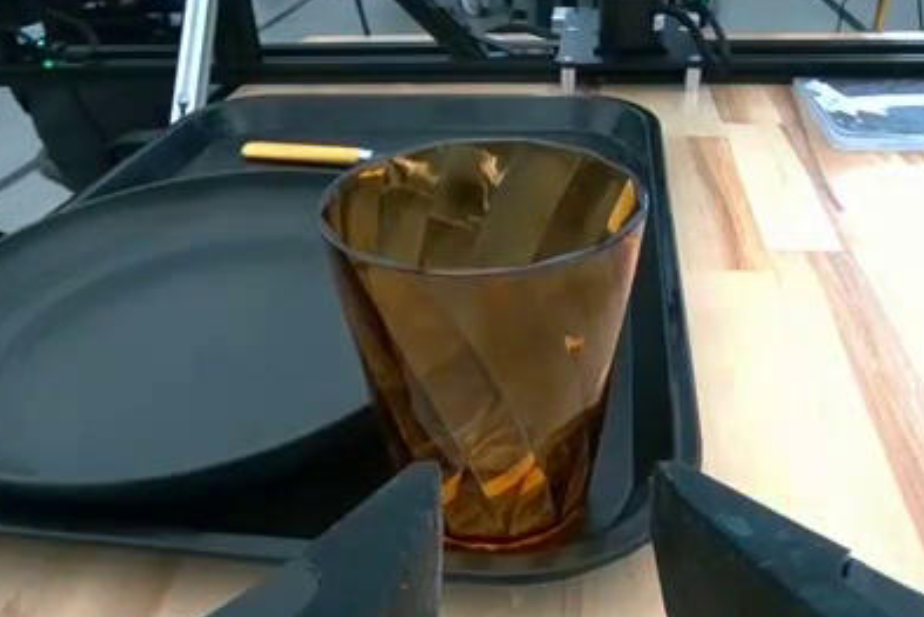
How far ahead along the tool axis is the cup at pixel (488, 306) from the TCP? approximately 3.1 in
